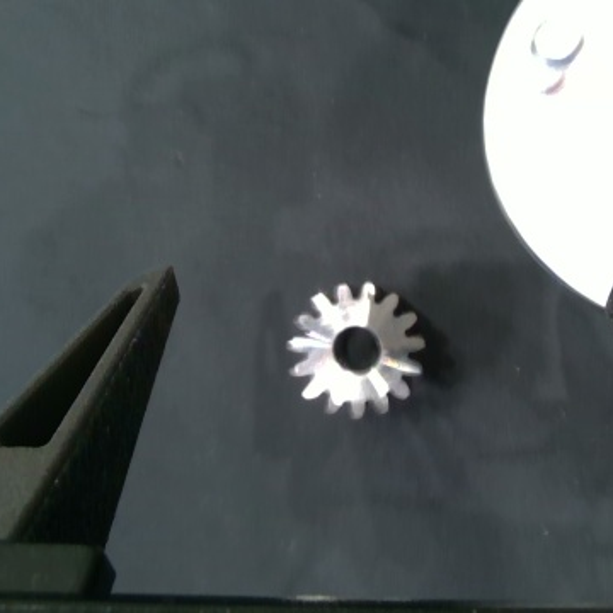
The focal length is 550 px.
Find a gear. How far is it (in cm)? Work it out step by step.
Pixel: (356, 343)
Edge pixels: (348, 287), (364, 409)
Size in pixels = sqrt((364 - 348)^2 + (409 - 287)^2) = 123 px
Physical size: about 3.8 cm
Depth = focal length * physical size / size in pixels = 550 * 3.8 / 123 = 17.0 cm
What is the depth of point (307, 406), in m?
0.199
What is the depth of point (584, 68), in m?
0.179
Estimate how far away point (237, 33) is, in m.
0.197
